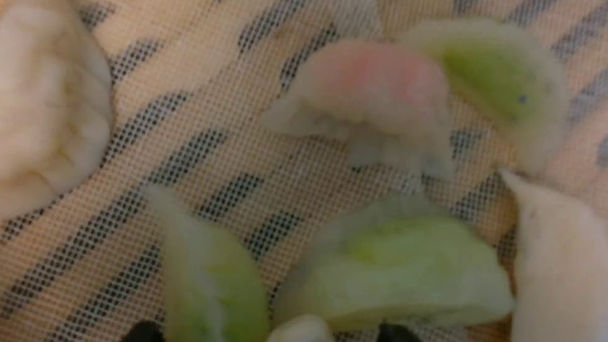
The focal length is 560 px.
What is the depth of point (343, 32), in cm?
14.0
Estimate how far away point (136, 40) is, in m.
0.140
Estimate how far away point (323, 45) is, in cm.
14.1
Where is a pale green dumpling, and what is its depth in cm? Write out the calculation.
Location: (397, 266)
Edge pixels: (295, 266), (496, 256)
Size in pixels = √((496 − 295)² + (266 − 256)²) = 201 px
Actual size ≈ 4.5 cm
Depth = focal length × actual size / size in pixels = 560 × 4.5 / 201 = 12.5 cm
